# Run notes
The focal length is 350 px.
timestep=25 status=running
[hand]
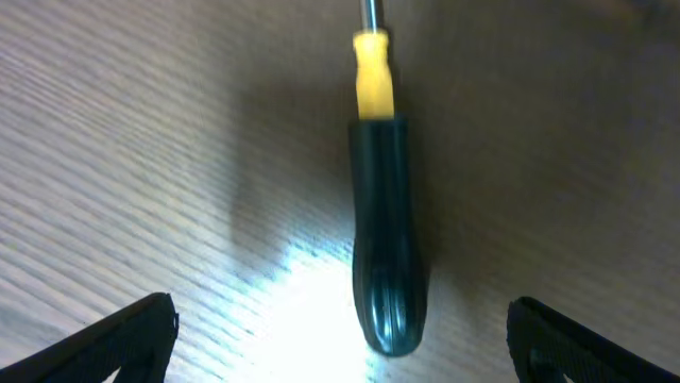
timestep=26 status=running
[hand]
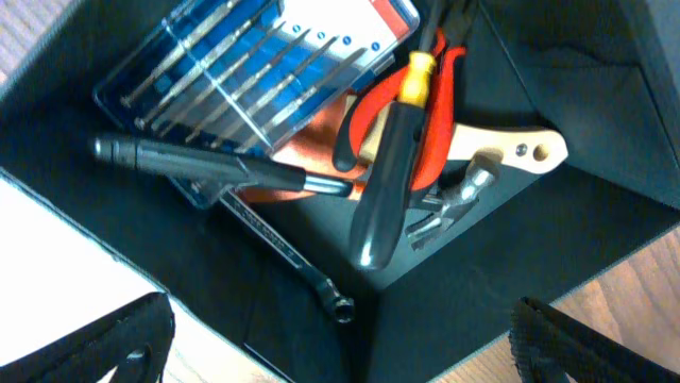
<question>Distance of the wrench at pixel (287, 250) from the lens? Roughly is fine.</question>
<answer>20 cm</answer>
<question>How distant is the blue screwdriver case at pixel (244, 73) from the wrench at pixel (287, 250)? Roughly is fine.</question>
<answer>10 cm</answer>
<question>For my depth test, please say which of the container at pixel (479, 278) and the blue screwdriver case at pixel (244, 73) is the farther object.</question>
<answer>the container</answer>
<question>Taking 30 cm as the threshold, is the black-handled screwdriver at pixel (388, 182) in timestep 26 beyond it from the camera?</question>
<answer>no</answer>
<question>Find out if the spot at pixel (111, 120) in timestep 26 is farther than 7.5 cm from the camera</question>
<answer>yes</answer>
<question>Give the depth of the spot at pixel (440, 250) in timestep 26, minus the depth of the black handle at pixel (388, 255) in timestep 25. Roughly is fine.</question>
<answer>12 cm</answer>
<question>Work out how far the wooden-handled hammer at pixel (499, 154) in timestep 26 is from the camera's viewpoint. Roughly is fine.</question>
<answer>18 cm</answer>
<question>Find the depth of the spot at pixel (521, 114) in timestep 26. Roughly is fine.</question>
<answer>19 cm</answer>
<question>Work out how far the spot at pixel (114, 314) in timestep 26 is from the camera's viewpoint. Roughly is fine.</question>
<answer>8 cm</answer>
